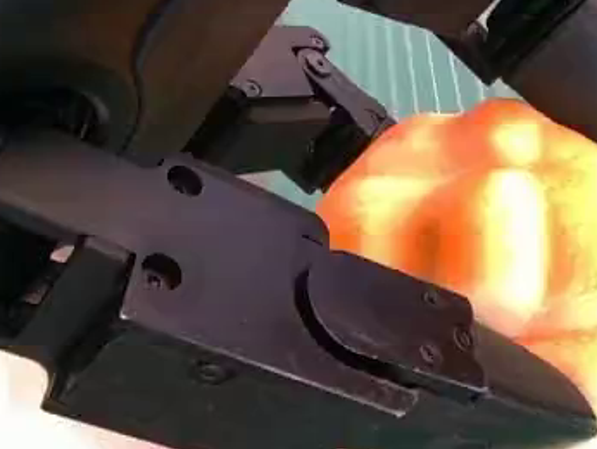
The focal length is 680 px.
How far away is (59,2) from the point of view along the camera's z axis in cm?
5.7

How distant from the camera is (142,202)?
0.069 m

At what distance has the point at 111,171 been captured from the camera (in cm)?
6.9

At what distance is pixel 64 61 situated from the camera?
0.063 m

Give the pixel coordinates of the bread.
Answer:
(520, 301)

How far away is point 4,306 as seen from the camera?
70mm

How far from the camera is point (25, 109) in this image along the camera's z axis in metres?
0.065

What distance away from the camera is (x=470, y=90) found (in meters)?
0.310
